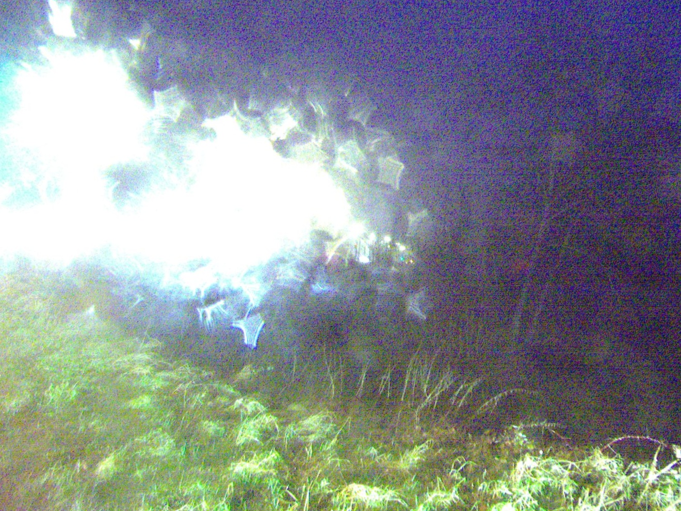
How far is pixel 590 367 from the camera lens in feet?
83.6

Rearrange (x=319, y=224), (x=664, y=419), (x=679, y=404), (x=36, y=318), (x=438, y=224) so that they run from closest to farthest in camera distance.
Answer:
1. (x=36, y=318)
2. (x=664, y=419)
3. (x=679, y=404)
4. (x=319, y=224)
5. (x=438, y=224)

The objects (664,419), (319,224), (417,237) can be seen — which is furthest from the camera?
(417,237)

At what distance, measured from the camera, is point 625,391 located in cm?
2244

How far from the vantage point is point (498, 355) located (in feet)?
82.1

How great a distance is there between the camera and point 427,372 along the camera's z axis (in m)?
22.6

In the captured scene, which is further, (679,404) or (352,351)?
(352,351)

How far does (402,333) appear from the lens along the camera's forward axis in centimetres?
3077

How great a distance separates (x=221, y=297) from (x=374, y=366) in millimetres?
8214

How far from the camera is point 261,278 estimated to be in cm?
3077

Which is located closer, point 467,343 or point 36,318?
point 36,318

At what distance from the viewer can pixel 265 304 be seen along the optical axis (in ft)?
101

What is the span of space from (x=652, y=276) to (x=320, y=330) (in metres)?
20.5

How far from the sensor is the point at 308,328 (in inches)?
1256

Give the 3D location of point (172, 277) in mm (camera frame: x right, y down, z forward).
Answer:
(-7348, 967, 23474)

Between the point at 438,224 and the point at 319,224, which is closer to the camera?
the point at 319,224

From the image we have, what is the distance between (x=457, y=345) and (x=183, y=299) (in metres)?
13.6

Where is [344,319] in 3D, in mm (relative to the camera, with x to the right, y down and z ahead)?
(327, 3892, 32311)

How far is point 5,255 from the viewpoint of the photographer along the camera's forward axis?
646 inches

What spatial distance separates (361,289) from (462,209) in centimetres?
4432

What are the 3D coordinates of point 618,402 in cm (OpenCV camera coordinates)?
(1169, 594, 2010)

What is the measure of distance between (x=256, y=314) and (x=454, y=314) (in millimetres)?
10227

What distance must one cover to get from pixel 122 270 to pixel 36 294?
11.5 metres
